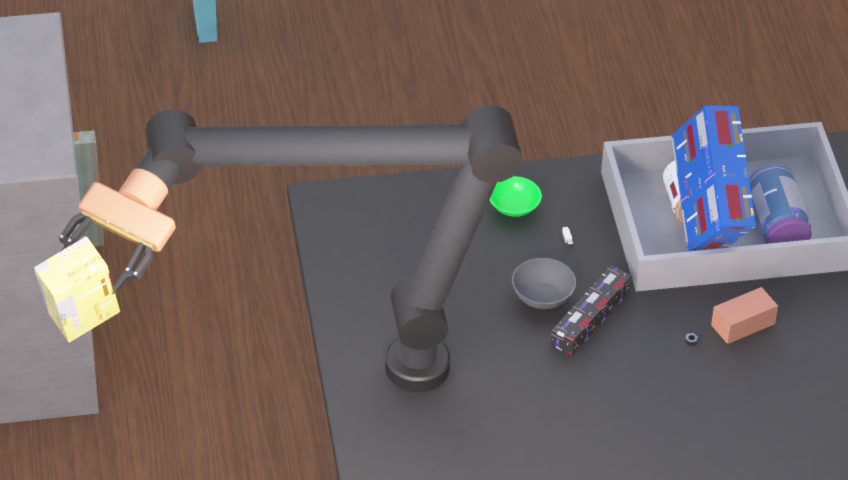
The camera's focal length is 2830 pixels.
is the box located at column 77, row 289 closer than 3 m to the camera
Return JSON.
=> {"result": false}
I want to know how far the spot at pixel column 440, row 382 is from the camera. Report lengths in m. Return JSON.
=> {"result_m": 4.72}
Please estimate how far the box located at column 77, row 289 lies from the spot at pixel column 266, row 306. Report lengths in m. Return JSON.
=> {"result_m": 1.74}
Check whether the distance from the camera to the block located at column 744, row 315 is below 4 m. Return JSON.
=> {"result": false}
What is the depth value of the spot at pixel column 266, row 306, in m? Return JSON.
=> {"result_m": 6.12}
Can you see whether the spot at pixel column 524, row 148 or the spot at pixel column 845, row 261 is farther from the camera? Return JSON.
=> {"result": "spot at pixel column 524, row 148"}
